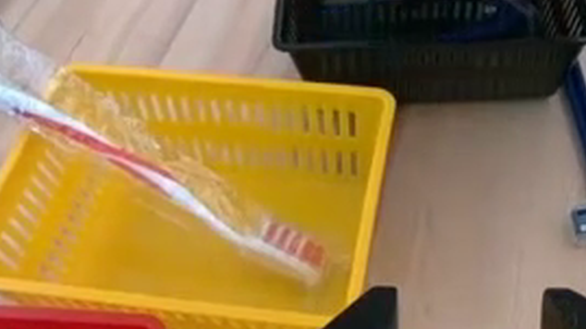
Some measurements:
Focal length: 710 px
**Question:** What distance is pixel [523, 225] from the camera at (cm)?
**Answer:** 31.9 cm

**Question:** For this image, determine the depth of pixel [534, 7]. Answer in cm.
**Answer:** 40.0 cm

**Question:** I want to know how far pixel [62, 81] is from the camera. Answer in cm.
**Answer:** 31.8 cm

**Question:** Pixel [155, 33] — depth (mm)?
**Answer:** 434 mm

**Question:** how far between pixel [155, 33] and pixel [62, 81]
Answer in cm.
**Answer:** 12.4 cm

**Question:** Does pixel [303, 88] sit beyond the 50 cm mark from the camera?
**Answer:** no

